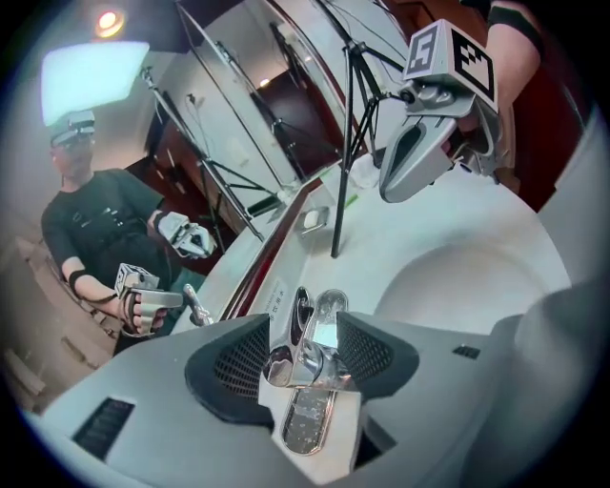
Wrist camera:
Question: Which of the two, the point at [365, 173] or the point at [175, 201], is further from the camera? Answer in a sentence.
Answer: I think the point at [175, 201].

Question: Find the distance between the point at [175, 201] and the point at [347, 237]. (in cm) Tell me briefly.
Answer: roughly 162.2 centimeters

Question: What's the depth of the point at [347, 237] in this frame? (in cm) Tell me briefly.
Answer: Looks like 37.5 centimeters.

